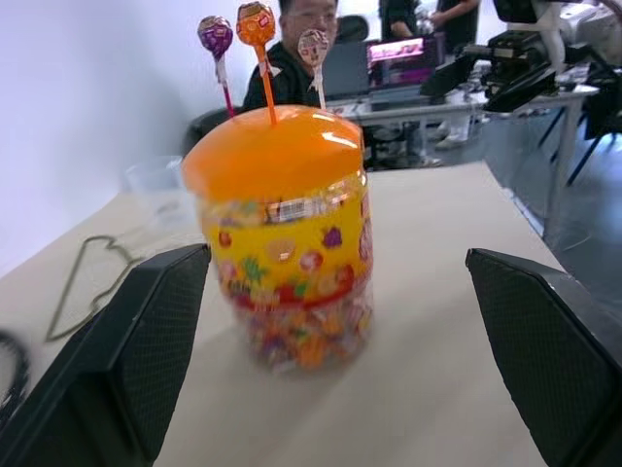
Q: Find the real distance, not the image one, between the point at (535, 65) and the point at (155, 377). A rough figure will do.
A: 43 centimetres
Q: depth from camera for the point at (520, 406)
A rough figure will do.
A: 8 centimetres
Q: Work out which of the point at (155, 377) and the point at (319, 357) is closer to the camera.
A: the point at (155, 377)
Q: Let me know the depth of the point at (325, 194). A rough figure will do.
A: 26 centimetres
